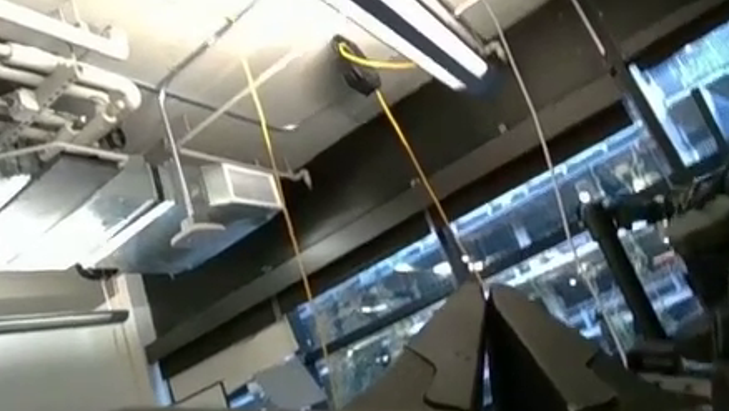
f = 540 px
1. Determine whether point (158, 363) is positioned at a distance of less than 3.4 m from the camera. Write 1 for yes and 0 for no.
0
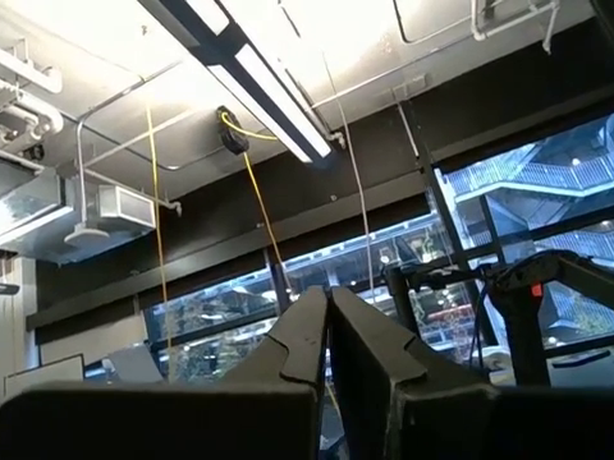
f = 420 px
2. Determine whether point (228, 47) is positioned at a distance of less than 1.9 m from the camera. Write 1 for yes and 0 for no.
1
